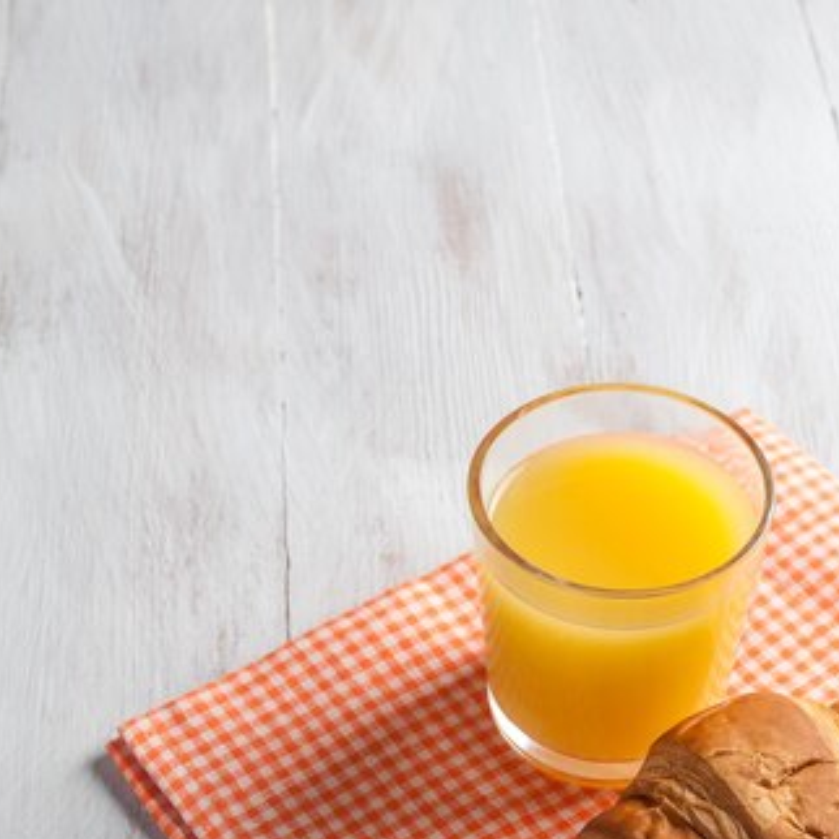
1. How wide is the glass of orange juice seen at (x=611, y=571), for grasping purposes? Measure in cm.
7.4cm
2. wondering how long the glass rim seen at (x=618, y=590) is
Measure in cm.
7.8cm
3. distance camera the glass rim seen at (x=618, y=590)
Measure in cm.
79.5cm
